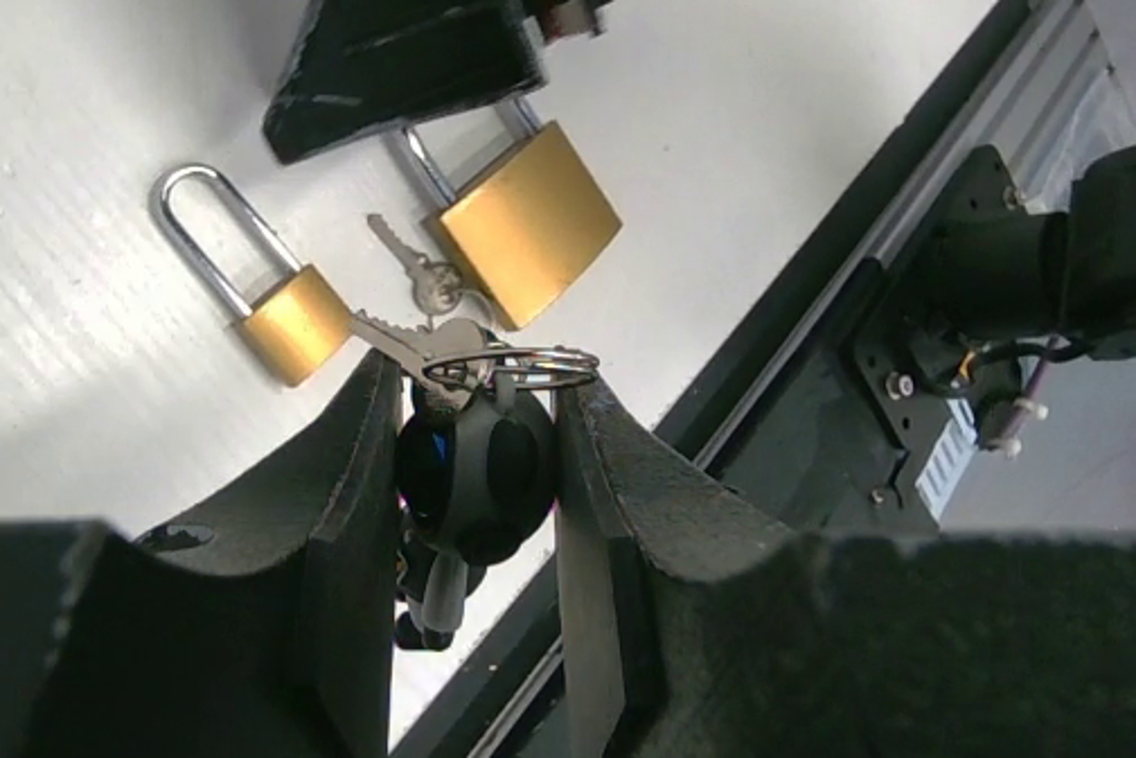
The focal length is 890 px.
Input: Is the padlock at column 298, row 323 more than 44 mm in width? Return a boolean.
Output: False
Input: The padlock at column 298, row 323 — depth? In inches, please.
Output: Looks like 10.5 in.
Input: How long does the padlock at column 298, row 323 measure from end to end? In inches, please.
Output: Approximately 2.9 in.
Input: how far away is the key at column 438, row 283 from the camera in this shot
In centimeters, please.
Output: Around 30.7 cm.
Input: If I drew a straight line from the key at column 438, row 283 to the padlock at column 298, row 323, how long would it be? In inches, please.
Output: My estimate is 2.2 in.
